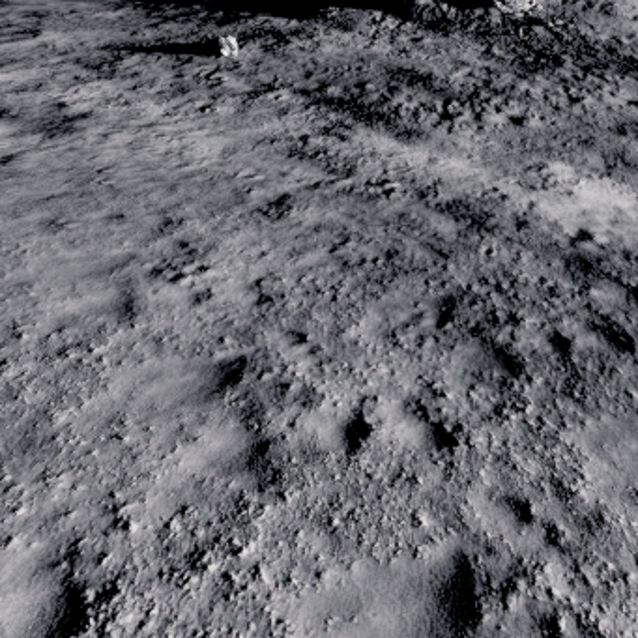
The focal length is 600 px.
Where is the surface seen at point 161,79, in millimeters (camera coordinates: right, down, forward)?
(-7497, -11701, 29439)

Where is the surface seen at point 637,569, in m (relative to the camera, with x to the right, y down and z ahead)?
(2.98, 2.33, 5.43)

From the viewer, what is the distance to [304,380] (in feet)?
26.2

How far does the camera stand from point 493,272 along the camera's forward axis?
11465 millimetres

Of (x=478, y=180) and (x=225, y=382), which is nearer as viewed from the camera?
(x=225, y=382)

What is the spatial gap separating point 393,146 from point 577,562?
17.8 meters

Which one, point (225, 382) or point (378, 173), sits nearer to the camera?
point (225, 382)

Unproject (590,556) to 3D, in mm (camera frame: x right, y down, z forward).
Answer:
(2581, 2237, 5543)

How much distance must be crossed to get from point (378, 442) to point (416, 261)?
18.6 feet

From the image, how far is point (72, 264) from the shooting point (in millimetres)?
10786

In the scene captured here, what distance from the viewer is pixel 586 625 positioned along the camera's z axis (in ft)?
16.0

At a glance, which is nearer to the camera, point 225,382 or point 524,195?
point 225,382

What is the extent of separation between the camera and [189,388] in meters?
7.72

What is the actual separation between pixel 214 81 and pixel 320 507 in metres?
27.6

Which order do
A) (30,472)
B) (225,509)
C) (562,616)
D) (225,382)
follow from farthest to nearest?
(225,382) → (30,472) → (225,509) → (562,616)

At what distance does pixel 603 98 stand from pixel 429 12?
24001 millimetres

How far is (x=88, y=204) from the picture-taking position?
13596 mm

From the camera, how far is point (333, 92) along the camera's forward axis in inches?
1115

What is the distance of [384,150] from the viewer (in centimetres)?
2044

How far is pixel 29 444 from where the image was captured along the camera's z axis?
22.0 feet

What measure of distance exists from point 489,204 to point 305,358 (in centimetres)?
923

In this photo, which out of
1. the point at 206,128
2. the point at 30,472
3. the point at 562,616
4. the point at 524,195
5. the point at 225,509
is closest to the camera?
the point at 562,616

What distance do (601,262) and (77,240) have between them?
418 inches
